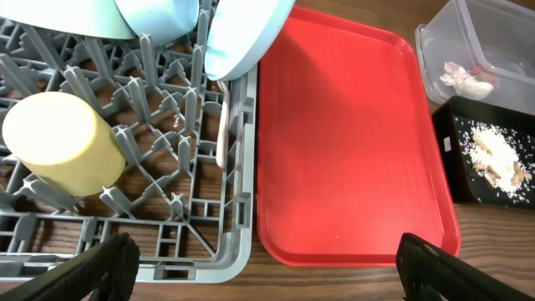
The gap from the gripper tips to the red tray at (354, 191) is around 30.6 centimeters.
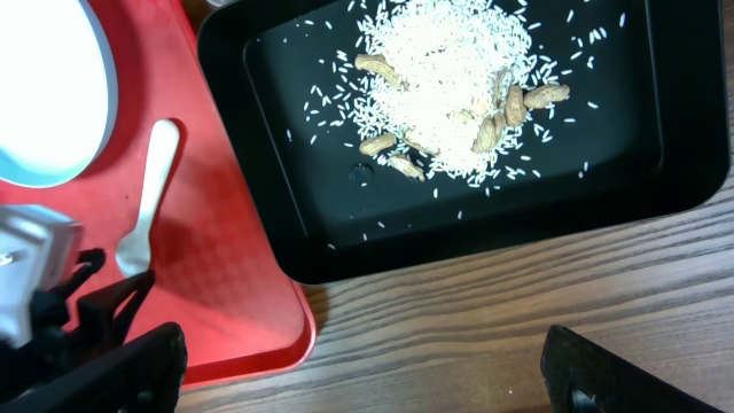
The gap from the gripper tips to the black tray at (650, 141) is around 23.6 centimeters.
